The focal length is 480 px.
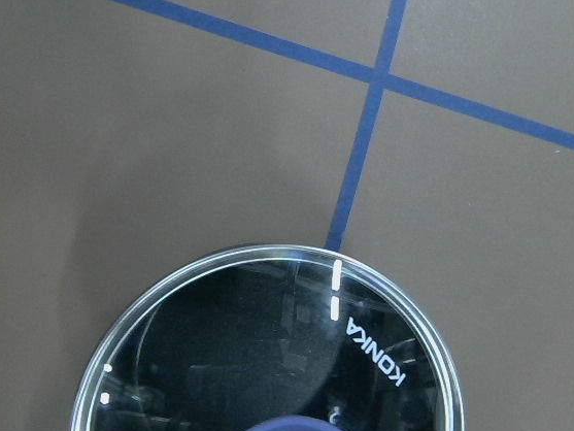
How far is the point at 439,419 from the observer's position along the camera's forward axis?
0.230 metres

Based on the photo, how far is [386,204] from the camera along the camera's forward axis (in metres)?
0.309

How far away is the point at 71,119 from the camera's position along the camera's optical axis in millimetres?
283

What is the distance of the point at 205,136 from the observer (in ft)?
0.961

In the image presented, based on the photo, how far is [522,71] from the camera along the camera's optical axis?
1.044 ft

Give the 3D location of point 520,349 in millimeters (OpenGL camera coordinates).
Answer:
(159, -91, -324)

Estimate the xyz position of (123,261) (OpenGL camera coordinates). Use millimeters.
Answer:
(-99, -28, -289)

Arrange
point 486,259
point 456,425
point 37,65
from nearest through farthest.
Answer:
point 456,425, point 37,65, point 486,259

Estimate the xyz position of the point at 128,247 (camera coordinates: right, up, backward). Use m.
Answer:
(-0.096, -0.020, -0.289)

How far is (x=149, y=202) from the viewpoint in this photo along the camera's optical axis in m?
0.290

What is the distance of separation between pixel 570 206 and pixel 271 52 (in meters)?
0.226

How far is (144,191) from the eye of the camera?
289 mm

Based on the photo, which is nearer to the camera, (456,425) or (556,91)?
(456,425)

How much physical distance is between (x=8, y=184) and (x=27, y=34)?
88mm

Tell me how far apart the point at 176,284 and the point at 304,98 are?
5.97 inches

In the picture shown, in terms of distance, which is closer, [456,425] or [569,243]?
[456,425]

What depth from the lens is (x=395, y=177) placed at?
1.015 ft

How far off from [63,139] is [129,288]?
0.096 m

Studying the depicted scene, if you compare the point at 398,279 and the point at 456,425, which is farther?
the point at 398,279

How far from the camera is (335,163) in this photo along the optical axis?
304 mm

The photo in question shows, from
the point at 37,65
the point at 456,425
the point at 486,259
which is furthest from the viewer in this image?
the point at 486,259

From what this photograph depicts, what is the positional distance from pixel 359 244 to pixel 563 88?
176mm

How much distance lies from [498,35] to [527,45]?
0.022 metres
